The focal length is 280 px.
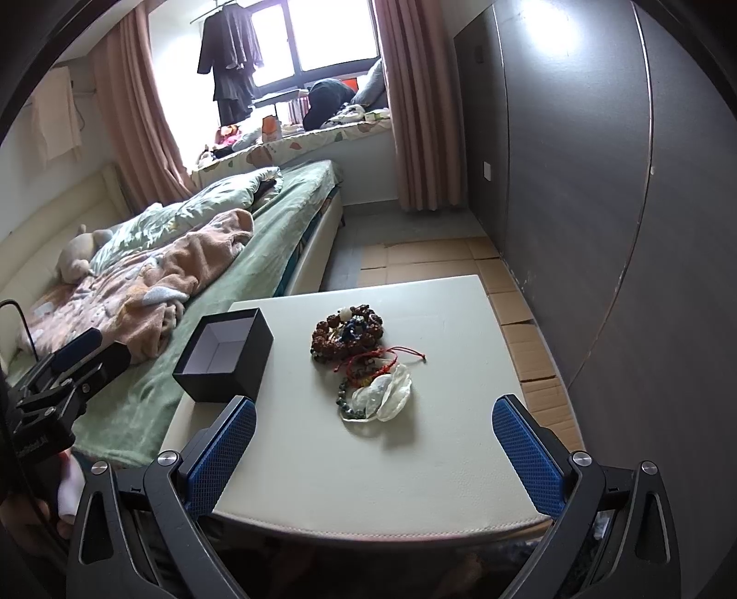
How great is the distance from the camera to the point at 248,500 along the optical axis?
215mm

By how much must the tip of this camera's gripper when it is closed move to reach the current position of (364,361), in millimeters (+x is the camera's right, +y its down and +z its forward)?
(-11, 14, 199)

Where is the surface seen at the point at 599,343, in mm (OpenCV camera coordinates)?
(539, 62, 516)

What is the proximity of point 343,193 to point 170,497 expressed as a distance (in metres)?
1.899

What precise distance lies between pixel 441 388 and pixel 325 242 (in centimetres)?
104.6

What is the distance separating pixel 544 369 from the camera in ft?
2.441

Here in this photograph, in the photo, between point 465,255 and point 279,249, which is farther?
point 465,255

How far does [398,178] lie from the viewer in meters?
1.511

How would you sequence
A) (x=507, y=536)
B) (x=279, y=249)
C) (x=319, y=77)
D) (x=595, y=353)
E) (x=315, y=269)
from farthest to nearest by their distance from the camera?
(x=319, y=77)
(x=315, y=269)
(x=279, y=249)
(x=595, y=353)
(x=507, y=536)

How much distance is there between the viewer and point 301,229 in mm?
934

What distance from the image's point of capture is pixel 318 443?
10.35 inches

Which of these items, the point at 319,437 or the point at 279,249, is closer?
the point at 319,437

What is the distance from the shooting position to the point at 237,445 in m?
0.086

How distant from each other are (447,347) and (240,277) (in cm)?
46.5

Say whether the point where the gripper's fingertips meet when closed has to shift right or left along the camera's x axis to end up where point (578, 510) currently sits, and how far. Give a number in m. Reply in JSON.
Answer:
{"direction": "right", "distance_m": 0.047}

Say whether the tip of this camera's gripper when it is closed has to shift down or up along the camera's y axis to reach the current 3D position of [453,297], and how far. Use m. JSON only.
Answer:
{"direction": "up", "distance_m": 0.065}

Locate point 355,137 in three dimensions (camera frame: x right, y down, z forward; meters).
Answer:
(-0.107, -1.087, 1.470)

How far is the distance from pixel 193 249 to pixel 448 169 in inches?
57.34

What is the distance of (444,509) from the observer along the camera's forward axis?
19.2 centimetres

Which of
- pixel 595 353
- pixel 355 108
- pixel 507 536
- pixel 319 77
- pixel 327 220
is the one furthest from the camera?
pixel 319 77

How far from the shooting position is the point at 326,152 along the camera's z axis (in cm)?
154.0

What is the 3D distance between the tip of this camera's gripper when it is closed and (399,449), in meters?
0.148

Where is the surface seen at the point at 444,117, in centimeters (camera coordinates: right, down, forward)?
(40.0, -111.5, 126.1)

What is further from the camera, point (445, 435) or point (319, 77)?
point (319, 77)

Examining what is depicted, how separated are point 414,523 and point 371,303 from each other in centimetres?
30.2

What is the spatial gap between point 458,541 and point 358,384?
19.5cm

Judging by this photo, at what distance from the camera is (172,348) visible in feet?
1.343
